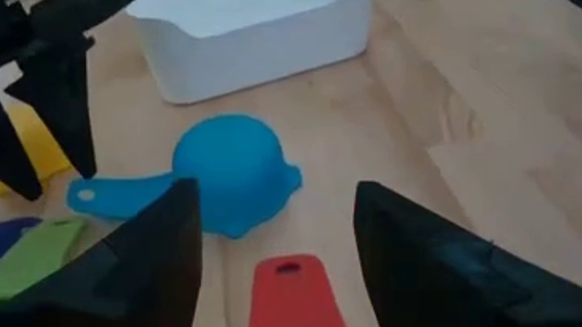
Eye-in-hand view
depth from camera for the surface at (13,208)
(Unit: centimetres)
roughly 32.0 centimetres
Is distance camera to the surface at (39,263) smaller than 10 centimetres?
no
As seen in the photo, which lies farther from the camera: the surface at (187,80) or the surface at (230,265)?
the surface at (187,80)
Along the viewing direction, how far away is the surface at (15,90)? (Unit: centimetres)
roughly 24.4 centimetres
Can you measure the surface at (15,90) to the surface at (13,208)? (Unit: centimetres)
roughly 10.8 centimetres
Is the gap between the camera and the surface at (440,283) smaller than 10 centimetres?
yes
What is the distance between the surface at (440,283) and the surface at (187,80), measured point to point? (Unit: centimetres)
roughly 32.4 centimetres
